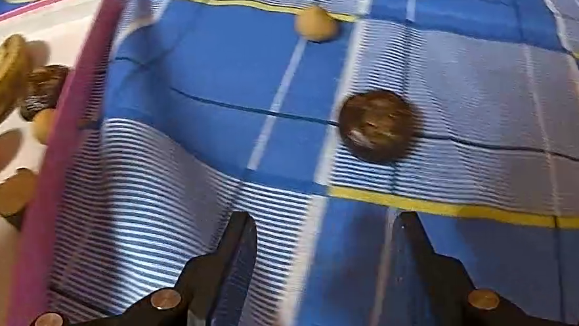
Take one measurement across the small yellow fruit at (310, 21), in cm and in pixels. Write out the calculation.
Actual size ≈ 3.0 cm
Edge pixels: (299, 11), (330, 39)
Size in pixels = √((330 − 299)² + (39 − 11)²) = 42 px
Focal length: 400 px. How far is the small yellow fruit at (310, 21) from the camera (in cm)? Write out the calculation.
Depth = focal length × actual size / size in pixels = 400 × 3.0 / 42 = 28.6 cm
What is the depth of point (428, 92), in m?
0.256
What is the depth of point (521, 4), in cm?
32.3
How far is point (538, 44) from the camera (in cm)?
28.7
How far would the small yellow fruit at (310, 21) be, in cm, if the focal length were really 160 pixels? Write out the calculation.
Depth = focal length × actual size / size in pixels = 160 × 3.0 / 42 = 11.4 cm
